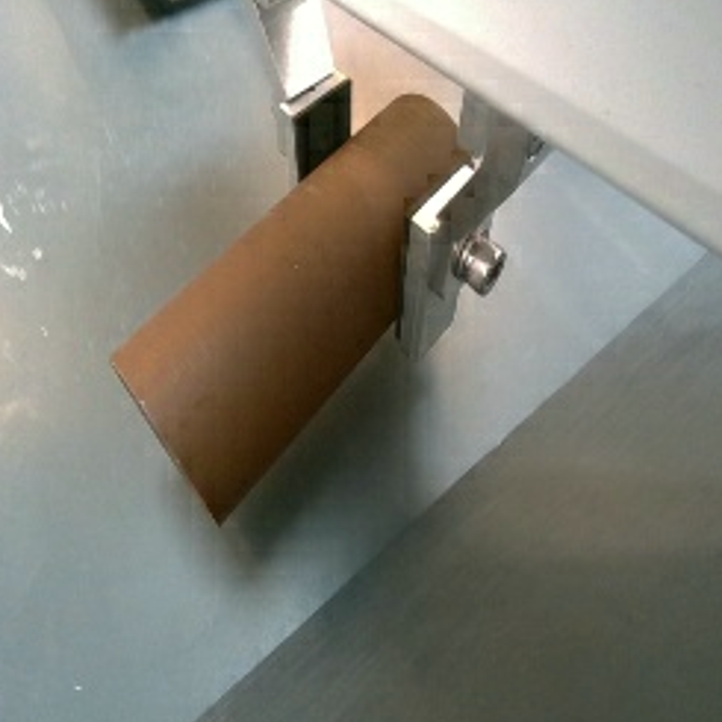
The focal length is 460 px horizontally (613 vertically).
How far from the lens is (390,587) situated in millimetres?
115

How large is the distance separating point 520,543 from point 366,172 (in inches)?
3.22

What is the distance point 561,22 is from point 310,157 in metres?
0.09

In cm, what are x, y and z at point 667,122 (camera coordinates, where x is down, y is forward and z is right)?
(-2.3, 6.0, 3.9)

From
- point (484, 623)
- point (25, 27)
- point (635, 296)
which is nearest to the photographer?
point (484, 623)

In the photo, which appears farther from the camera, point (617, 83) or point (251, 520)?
point (251, 520)

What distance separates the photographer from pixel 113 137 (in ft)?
0.69

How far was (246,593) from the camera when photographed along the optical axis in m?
0.13

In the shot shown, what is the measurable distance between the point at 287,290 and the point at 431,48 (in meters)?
0.05

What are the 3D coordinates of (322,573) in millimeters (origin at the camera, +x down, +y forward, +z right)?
(46, 132, -11)

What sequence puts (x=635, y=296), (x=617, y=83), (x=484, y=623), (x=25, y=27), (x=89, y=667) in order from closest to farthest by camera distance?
(x=617, y=83)
(x=484, y=623)
(x=89, y=667)
(x=635, y=296)
(x=25, y=27)

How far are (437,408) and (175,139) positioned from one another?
15.3cm

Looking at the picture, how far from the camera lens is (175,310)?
0.11 m

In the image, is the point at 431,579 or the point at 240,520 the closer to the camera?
the point at 431,579

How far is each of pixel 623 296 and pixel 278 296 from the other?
0.14 metres

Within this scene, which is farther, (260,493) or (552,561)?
(260,493)

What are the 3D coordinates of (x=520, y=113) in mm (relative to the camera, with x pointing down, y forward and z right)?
(-29, 73, 25)

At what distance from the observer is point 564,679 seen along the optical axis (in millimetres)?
74

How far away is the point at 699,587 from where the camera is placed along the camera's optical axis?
76 millimetres

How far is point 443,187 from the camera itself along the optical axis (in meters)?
0.12

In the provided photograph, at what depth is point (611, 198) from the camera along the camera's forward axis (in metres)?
0.20

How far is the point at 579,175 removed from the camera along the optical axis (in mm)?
208

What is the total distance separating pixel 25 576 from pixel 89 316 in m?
0.07
